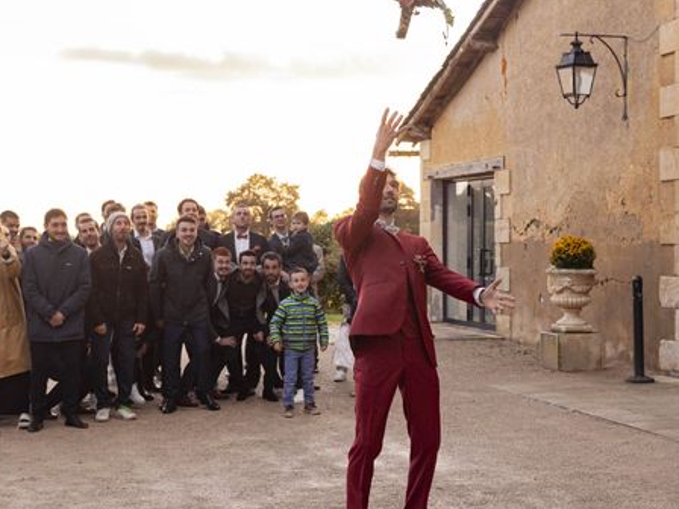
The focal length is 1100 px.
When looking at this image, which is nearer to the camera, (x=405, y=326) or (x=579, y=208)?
(x=405, y=326)

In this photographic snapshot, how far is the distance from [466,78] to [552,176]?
12.1ft

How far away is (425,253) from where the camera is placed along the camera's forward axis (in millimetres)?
5513

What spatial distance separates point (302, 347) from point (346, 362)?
6.38ft

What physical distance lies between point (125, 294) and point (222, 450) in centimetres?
237

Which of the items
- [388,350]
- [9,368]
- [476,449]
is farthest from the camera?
[9,368]

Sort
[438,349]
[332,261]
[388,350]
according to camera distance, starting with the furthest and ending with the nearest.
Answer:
[332,261] → [438,349] → [388,350]

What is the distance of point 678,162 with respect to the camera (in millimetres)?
11329

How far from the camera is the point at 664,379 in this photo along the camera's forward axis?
11482mm

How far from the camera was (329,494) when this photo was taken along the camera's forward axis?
21.2 feet

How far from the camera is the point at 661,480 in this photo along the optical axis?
21.9 ft

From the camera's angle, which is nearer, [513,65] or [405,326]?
[405,326]

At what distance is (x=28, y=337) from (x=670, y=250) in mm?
6577

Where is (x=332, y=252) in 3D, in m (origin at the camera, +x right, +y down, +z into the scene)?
(-0.16, -0.05, 26.68)

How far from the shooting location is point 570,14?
556 inches

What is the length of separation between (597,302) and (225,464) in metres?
7.13

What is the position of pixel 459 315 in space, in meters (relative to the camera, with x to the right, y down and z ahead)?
(2.11, 1.07, 19.18)

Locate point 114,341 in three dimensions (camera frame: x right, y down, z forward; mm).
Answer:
(-2029, 787, 9983)

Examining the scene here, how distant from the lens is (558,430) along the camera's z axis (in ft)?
28.1

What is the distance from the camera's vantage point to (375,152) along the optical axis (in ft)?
16.4

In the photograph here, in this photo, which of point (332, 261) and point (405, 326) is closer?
point (405, 326)

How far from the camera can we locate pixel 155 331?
10.3 m

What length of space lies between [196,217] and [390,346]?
17.9 ft
